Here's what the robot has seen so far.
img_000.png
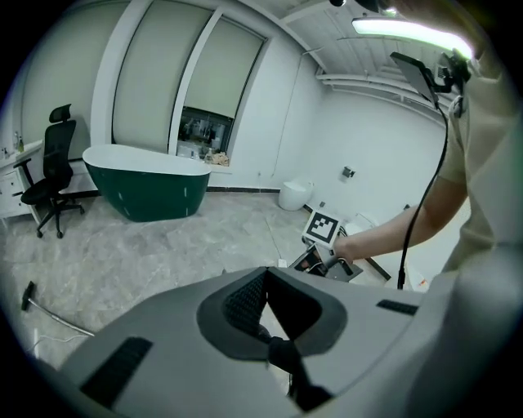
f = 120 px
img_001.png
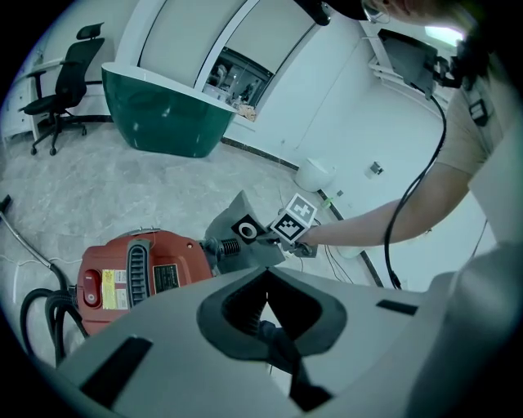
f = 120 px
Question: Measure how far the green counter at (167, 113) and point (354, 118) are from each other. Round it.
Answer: Just about 2.7 m.

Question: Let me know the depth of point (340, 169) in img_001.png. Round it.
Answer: Looks like 1.9 m.

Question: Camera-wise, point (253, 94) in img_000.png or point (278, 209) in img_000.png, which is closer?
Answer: Point (253, 94) in img_000.png, I think.

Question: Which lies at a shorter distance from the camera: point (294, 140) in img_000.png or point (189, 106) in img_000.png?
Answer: Looks like point (189, 106) in img_000.png.

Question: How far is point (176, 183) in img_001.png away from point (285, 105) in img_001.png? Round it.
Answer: Straight line: 1.7 m.

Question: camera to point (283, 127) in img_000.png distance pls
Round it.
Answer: It's about 1.9 m away.

